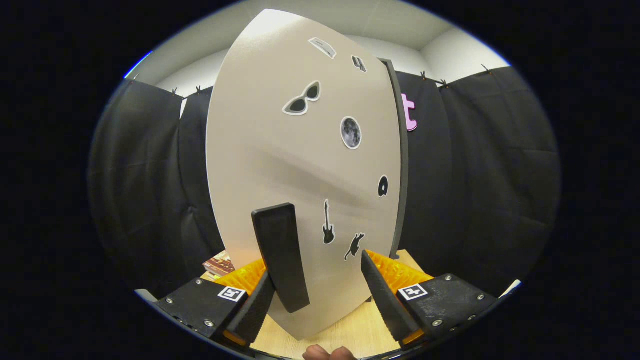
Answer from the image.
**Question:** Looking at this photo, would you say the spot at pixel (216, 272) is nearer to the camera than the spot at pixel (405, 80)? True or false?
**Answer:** true

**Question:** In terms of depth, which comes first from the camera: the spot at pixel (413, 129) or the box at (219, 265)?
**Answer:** the box at (219, 265)

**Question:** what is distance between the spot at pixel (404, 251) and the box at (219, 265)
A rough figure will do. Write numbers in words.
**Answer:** nine hundred eighty-eight millimetres

